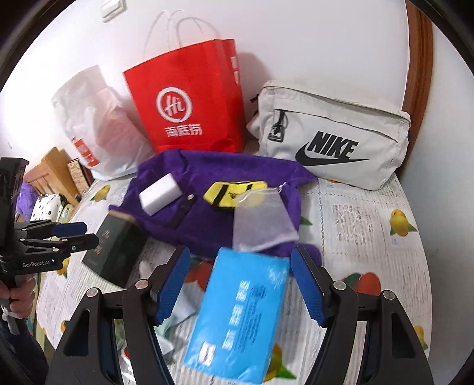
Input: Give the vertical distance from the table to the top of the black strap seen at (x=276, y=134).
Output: 0.113 m.
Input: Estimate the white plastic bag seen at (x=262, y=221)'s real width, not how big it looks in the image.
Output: 0.081 m.
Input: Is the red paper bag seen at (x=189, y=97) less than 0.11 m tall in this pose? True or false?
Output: False.
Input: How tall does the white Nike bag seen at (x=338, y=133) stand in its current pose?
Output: 0.165 m.
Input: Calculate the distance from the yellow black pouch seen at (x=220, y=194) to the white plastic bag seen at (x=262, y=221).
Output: 0.100 m.
